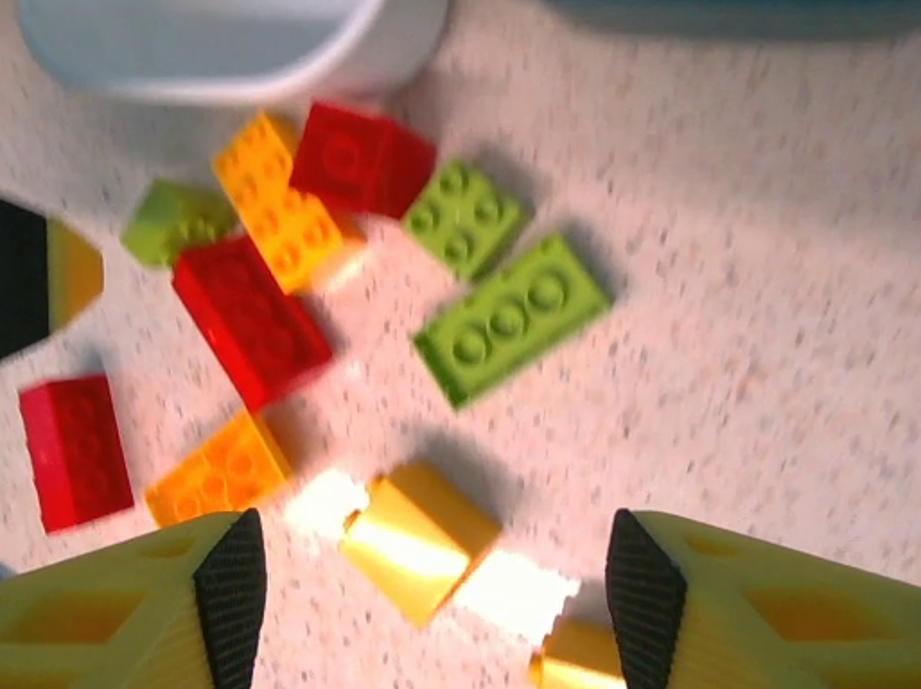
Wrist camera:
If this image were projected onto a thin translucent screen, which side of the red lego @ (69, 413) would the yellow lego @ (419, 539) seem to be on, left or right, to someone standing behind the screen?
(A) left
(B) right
A
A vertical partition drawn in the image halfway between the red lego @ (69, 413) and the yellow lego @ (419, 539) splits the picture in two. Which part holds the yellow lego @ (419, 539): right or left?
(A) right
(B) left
A
